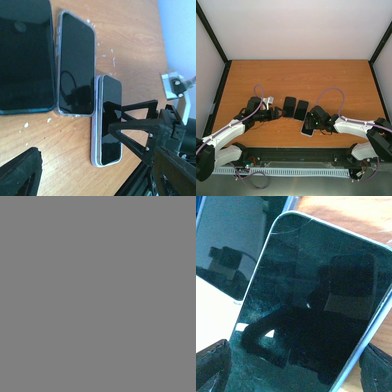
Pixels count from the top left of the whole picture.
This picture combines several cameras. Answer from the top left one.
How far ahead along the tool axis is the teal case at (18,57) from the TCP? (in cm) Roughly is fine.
10
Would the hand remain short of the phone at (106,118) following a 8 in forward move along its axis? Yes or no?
No.
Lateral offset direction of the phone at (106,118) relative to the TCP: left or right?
right
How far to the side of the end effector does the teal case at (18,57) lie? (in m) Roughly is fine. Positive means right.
-0.08
